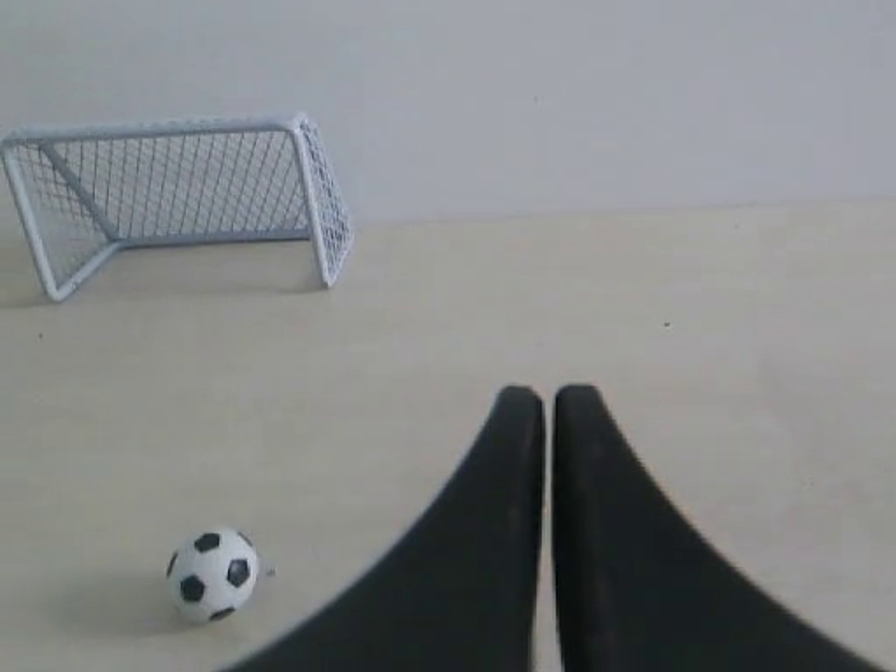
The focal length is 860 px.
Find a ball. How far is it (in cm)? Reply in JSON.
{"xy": [216, 576], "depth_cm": 34.7}
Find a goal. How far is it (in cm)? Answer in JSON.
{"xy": [177, 190], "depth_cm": 66.8}
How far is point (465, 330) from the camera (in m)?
0.551
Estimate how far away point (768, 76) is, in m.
0.643
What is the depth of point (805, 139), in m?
0.667
